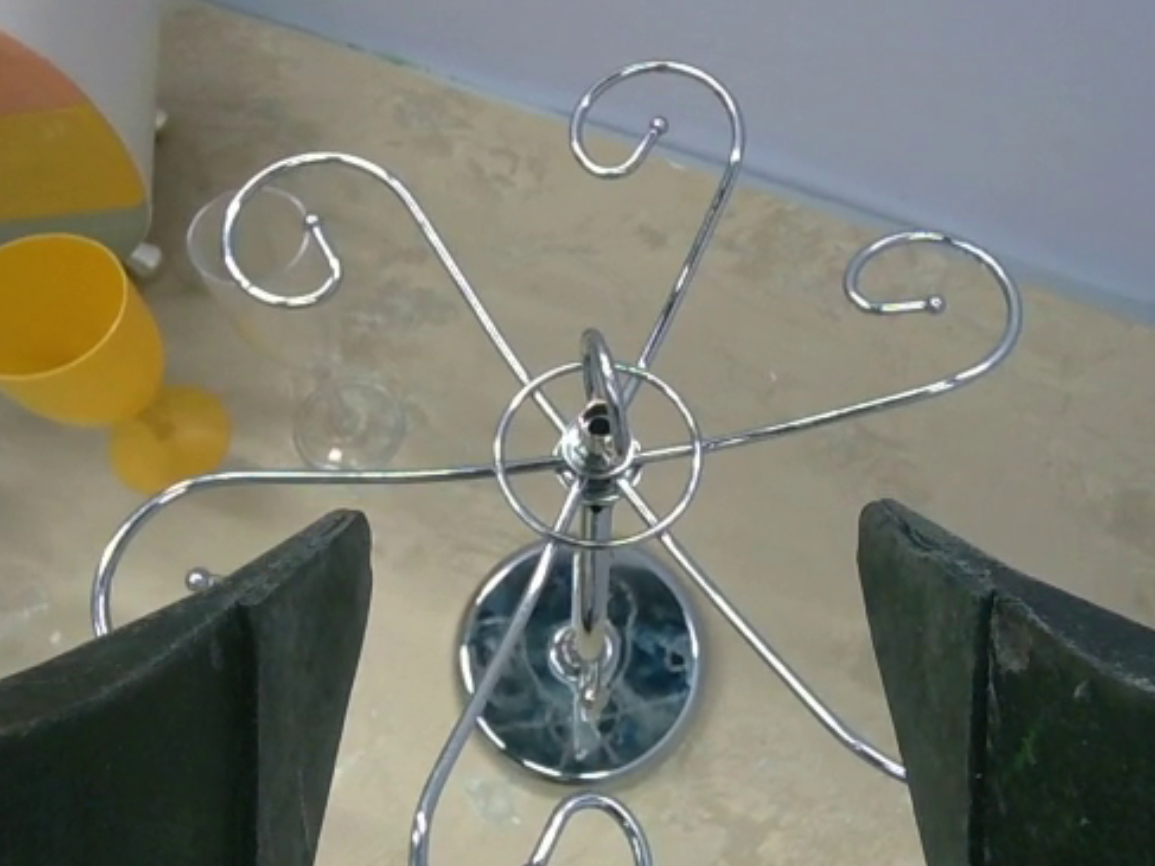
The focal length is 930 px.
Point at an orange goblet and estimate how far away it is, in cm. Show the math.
Location: (48, 321)
Edge pixels: (53, 419), (140, 298)
Size in the image = sqrt((140 - 53)**2 + (419 - 298)**2) = 149 px
True size ~ 7.7 cm
Distance = focal length * true size / size in the image = 930 * 7.7 / 149 = 48.1 cm
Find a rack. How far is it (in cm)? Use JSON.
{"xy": [613, 696], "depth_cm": 51.8}
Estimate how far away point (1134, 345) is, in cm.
65.5
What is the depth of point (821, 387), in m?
0.629
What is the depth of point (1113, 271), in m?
0.675
